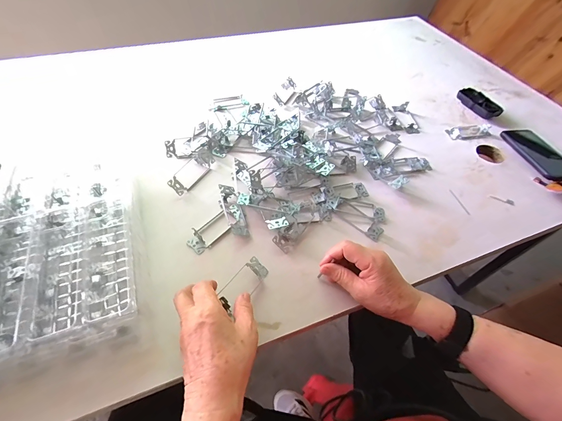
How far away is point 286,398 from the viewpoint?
0.777 m

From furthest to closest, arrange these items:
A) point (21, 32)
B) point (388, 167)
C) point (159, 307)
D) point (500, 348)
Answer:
point (21, 32) → point (388, 167) → point (159, 307) → point (500, 348)

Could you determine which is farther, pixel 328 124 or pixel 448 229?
pixel 328 124

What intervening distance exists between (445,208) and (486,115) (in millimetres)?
308

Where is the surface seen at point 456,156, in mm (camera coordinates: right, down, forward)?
(363, -113, 594)

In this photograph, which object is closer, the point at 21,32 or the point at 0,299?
the point at 0,299

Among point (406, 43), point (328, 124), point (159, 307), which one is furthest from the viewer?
point (406, 43)

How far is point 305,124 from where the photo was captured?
652 mm

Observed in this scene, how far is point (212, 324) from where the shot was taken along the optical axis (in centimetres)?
29.9

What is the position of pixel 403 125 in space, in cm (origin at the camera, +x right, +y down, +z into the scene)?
(28.4, -19.8, 66.5)

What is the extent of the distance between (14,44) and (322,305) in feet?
5.835

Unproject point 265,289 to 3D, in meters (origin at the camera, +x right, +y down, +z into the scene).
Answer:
(-0.023, 0.117, 0.425)

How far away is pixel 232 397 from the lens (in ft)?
0.876

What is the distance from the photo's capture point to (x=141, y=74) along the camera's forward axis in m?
1.143

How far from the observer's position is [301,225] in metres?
0.483

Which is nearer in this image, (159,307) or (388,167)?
(159,307)

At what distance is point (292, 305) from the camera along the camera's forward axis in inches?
16.23

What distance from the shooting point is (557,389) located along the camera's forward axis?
0.302 m

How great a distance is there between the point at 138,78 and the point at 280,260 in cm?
107.6

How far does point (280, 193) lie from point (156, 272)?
0.241 metres

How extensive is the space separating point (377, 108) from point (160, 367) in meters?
0.674

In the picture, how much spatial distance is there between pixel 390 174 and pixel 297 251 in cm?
25.9

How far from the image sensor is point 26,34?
1331 millimetres
